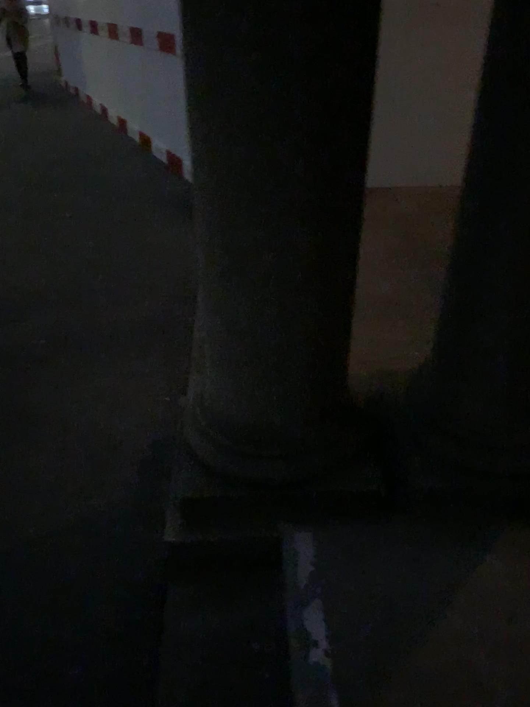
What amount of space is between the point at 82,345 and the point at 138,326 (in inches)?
11.5

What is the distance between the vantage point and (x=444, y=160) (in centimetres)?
398

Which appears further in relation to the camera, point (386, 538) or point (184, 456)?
point (184, 456)

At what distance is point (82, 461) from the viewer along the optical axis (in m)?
2.13

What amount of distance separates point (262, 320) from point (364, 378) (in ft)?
2.51

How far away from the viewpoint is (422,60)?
366 cm

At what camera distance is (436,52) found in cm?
365

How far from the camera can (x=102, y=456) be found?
2.15 m

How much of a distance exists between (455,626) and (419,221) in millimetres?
2610

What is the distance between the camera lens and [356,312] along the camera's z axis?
2.63 m

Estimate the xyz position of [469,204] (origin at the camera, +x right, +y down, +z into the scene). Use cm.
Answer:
(49, -34, 141)

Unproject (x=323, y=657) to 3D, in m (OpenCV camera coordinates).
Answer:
(0.13, 0.70, 1.32)

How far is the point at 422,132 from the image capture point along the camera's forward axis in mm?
3895

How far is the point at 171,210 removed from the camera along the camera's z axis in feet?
15.0

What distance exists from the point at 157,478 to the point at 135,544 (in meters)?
0.29

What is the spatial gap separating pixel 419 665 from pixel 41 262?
3225 mm

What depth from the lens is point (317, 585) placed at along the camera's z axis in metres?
1.48

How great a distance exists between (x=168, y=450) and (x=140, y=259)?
72.8 inches

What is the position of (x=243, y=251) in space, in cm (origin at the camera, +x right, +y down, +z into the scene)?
(-5, -21, 133)
